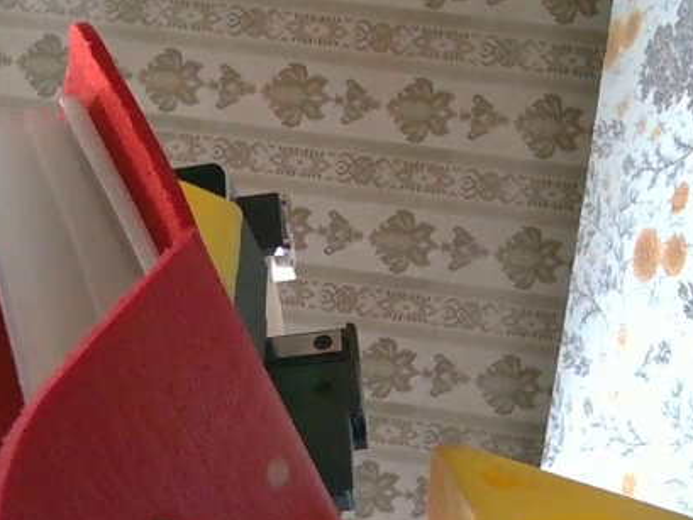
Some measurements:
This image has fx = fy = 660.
How far apart, point to point, are the spot at column 336, row 266 and the spot at column 285, row 361 (meters)?

0.521 meters

distance from camera to the spot at column 336, row 266 (meters)?

0.724 meters

Tell me the distance between the camera and the spot at column 141, row 102. I need it in meters.

0.702 meters

Give the depth of the spot at column 285, row 361 relative to the camera. I need it in meters.

0.203 meters

Need depth of the spot at column 553, row 254 from the camera. I need it in meters.

0.721 meters

Where along the depth axis is the spot at column 38, row 43, counting from the camera (meters)?

0.694 meters

Need the closer of the spot at column 653, row 27 and the spot at column 231, row 466 to the camera.

The spot at column 231, row 466

what's the real distance the spot at column 38, row 43 to the spot at column 141, row 102
I need it in meters.

0.132 meters

